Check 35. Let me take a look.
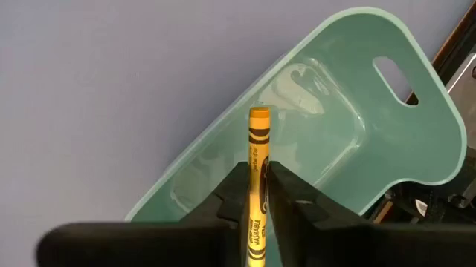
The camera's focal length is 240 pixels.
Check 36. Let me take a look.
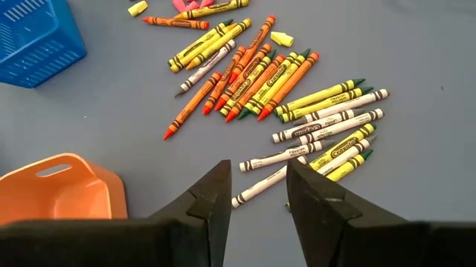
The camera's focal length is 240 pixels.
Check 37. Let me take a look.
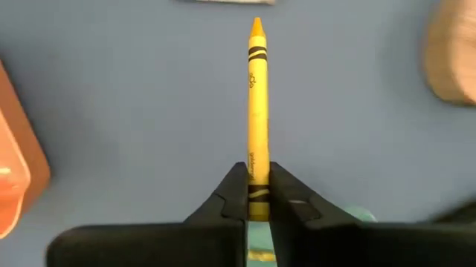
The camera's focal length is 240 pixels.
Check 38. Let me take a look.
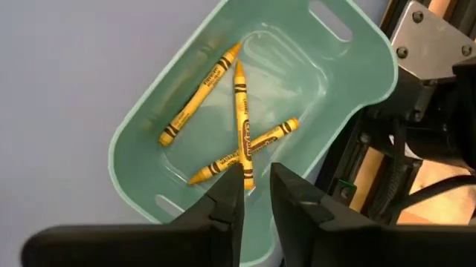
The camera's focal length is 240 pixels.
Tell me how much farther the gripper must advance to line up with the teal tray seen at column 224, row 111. Around 78 millimeters forward.
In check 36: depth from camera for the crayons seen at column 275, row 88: It's about 243 millimeters away.
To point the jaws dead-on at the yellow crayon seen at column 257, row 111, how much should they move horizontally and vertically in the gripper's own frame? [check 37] Shift it 3 millimeters left and 29 millimeters up.
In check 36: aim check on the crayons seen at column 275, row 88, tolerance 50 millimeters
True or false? true
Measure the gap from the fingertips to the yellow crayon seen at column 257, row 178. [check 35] Looks like 10 millimeters.
